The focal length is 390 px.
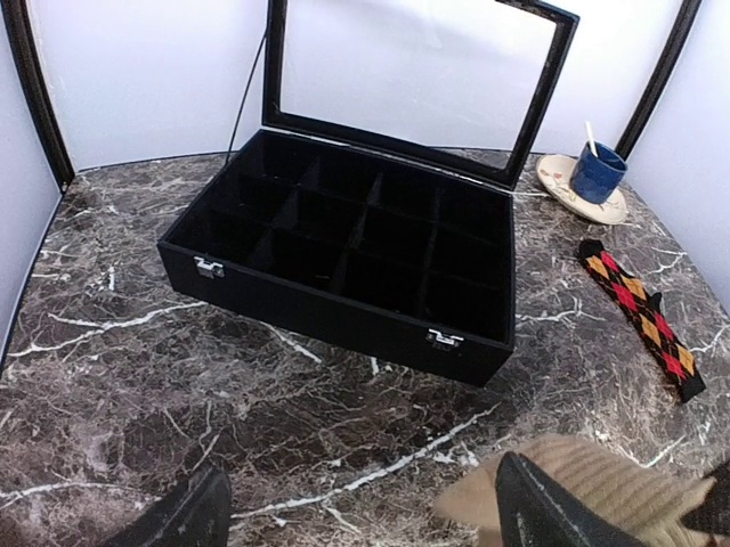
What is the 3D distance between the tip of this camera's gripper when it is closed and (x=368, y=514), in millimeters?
246

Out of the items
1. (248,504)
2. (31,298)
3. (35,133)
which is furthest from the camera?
(35,133)

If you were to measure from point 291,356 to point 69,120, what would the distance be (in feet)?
1.70

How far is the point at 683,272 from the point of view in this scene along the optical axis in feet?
1.79

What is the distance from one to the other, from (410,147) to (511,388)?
1.036ft

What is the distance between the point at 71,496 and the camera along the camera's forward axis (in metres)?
0.25

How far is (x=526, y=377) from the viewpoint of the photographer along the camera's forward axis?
387mm

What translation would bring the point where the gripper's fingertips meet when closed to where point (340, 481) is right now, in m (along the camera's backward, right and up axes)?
(-0.213, -0.015, -0.124)

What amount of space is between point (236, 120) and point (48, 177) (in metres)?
0.34

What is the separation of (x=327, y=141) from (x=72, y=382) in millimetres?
425

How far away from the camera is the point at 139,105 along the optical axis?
0.50 meters

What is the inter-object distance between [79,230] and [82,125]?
0.19 m

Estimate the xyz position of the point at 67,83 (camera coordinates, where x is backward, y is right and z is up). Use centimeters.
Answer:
(-43.0, -43.3, 28.8)

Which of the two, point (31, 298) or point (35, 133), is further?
point (35, 133)

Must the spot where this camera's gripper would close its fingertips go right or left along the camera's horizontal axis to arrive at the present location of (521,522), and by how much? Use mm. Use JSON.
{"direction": "right", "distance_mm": 37}

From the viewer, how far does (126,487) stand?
0.27 meters

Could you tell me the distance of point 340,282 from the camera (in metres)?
0.40

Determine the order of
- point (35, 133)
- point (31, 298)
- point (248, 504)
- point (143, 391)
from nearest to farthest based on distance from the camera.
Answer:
1. point (248, 504)
2. point (143, 391)
3. point (31, 298)
4. point (35, 133)

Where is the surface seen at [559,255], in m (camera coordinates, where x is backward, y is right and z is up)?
(-0.523, 0.299, 0.028)

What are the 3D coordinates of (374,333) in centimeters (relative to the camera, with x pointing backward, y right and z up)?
(-35.5, 1.7, -5.3)

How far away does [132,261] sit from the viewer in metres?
0.43

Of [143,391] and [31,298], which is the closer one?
[143,391]

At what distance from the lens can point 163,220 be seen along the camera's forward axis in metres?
0.48

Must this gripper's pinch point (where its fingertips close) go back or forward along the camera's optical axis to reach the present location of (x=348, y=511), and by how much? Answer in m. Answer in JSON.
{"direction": "forward", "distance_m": 0.196}

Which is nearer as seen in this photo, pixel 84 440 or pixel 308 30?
pixel 84 440

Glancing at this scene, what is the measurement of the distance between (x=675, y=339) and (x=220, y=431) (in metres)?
0.60

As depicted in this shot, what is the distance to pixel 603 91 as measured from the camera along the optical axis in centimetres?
66.0
